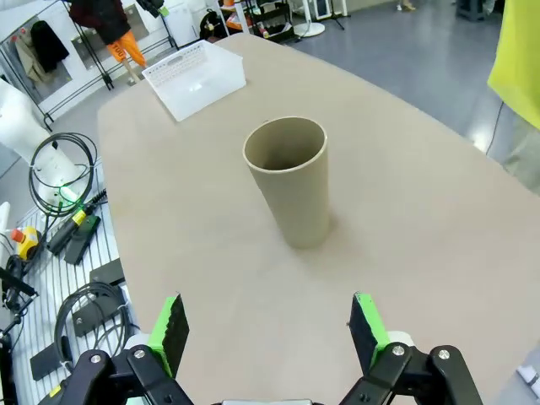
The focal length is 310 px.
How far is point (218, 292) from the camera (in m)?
0.40
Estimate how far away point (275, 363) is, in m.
0.32
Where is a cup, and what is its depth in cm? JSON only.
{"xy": [291, 180], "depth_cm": 29.8}
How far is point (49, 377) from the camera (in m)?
0.50
